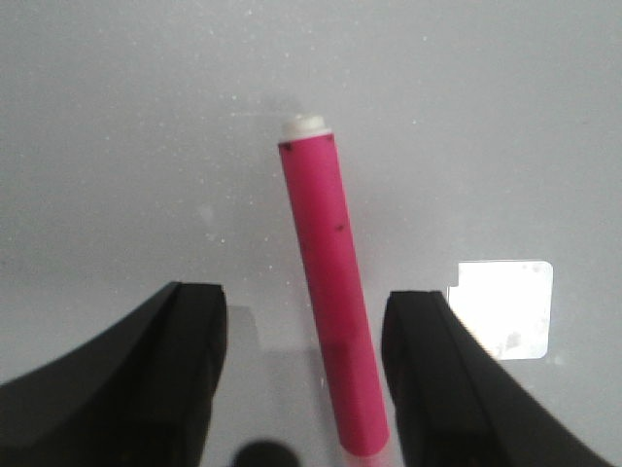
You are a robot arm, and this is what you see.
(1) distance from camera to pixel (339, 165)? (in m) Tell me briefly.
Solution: The camera is separated from pixel (339, 165) by 0.142 m.
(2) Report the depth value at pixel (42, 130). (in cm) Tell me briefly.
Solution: Pixel (42, 130) lies at roughly 13.9 cm from the camera.
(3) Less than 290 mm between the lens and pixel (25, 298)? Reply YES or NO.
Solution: YES
